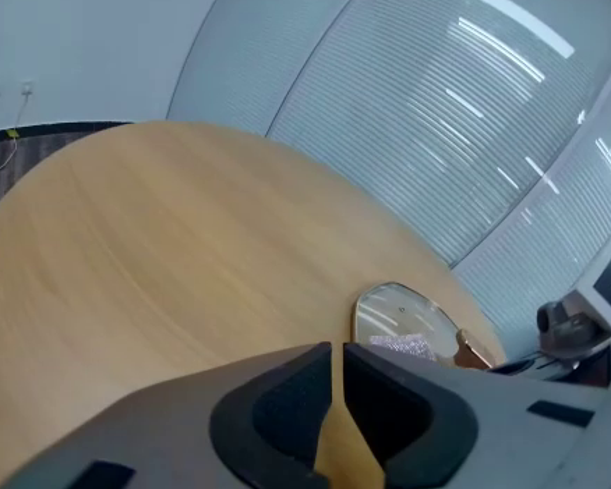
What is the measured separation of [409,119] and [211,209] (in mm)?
763

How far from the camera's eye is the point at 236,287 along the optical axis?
19.0 centimetres

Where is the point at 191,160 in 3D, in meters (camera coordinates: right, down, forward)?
(-0.182, -0.132, 0.306)

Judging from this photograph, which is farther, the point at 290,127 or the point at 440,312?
the point at 290,127

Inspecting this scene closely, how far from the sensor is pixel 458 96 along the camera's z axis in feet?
1.755

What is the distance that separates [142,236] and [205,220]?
0.236ft

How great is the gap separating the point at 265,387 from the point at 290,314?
138 mm

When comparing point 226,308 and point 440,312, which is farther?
point 440,312

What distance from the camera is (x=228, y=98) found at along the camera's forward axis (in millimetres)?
1040

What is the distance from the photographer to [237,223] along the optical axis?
0.258 m

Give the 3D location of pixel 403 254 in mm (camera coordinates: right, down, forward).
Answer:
(249, 25, 498)

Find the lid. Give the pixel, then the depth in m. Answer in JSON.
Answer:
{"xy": [406, 319], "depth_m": 0.284}

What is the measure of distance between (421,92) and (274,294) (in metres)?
0.848

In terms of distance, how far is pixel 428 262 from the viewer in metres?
0.563

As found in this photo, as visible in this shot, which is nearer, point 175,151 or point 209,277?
point 209,277

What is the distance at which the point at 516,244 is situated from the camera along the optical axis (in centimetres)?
55.5

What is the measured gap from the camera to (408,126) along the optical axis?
2.171ft

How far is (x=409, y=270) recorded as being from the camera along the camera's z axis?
438 millimetres
